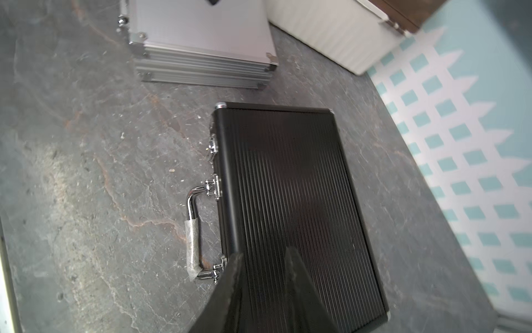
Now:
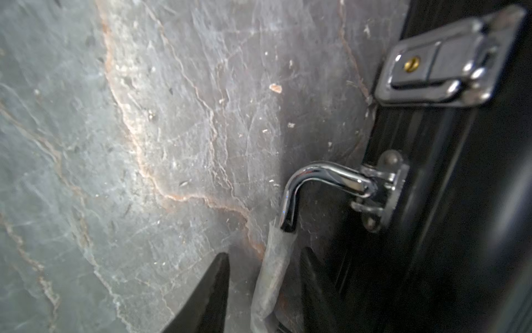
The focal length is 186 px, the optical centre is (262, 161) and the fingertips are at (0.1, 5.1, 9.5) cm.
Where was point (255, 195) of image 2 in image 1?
[175, 213]
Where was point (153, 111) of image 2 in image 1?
[124, 193]
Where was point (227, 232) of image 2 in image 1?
[166, 234]
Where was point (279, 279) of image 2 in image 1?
[194, 242]
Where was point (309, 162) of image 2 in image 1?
[195, 191]
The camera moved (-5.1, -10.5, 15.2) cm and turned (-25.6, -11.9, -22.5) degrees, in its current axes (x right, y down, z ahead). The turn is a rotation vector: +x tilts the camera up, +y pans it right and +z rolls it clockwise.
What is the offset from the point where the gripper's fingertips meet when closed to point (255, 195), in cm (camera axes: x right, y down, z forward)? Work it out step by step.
In image 1: (175, 213)
Lens distortion: small, but non-square pixels can throw off triangulation
Depth by eye ~ 10.4 cm
Right of the camera = (x - centre x) * depth / focal length = (255 - 262) * 10.4 / 186 = -0.4 cm
Down from the camera = (y - centre y) * depth / focal length = (195 - 161) * 10.4 / 186 = 1.9 cm
Offset = (right, down, depth) - fingertips = (-0.4, 1.9, 10.4) - (0.1, 5.1, 9.5) = (-0.5, -3.2, 0.9) cm
Would closing now pinch that exact spot? no
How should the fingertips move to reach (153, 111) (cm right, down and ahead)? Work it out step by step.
In image 1: (124, 193)
Lens distortion: small, but non-square pixels can throw off triangulation
Depth by eye ~ 8.5 cm
Right of the camera ~ -4.9 cm
Down from the camera ~ -2.1 cm
Offset = (right, down, depth) - fingertips = (-4.9, -2.1, 8.5) - (0.1, 5.1, 9.5) = (-5.0, -7.2, -1.0) cm
Would closing now pinch that exact spot? no
